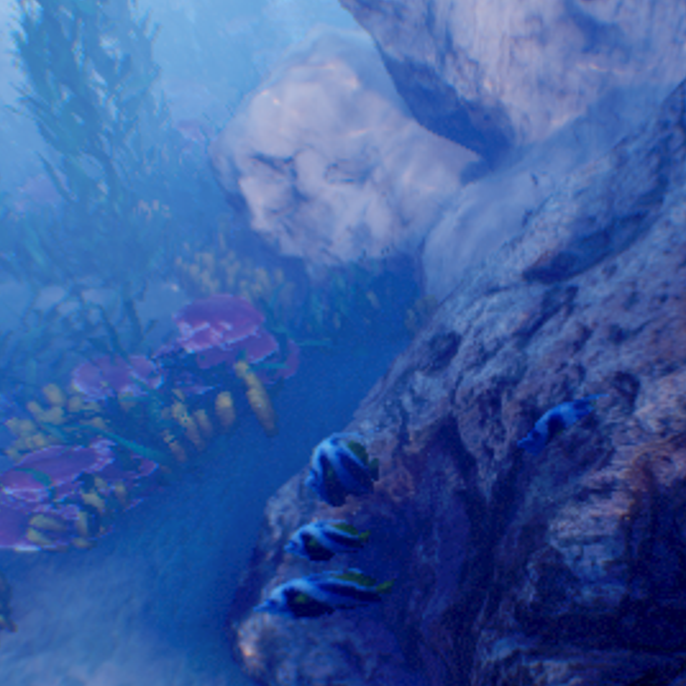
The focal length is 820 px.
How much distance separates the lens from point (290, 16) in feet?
74.0

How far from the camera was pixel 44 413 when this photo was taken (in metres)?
8.75

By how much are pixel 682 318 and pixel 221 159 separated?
7.46 meters

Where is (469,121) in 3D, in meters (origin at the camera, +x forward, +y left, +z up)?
(9.68, -1.53, 2.48)

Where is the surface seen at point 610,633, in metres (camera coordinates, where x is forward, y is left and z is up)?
(3.92, -1.39, -1.50)

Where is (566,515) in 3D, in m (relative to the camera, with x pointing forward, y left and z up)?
(4.30, -1.25, -0.96)

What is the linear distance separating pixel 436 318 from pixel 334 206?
3870mm

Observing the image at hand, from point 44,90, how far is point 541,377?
8.13m

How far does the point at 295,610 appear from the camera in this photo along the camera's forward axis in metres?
4.57

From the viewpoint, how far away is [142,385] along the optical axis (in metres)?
8.69

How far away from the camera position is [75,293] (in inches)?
441

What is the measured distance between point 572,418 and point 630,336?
2.17ft

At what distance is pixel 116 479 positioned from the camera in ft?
26.1

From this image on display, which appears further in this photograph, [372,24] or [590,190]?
[372,24]

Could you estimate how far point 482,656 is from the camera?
409 centimetres

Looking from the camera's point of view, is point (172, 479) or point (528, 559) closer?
point (528, 559)

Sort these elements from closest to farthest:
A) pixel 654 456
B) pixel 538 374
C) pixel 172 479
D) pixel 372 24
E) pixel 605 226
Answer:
pixel 654 456, pixel 538 374, pixel 605 226, pixel 172 479, pixel 372 24

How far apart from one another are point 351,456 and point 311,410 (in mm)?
2713

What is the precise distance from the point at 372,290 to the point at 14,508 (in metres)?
4.40

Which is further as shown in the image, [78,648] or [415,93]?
[415,93]

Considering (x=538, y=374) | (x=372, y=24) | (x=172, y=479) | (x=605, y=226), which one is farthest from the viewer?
(x=372, y=24)

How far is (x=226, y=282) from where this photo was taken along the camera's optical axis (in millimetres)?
11352

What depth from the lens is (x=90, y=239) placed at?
39.1 ft
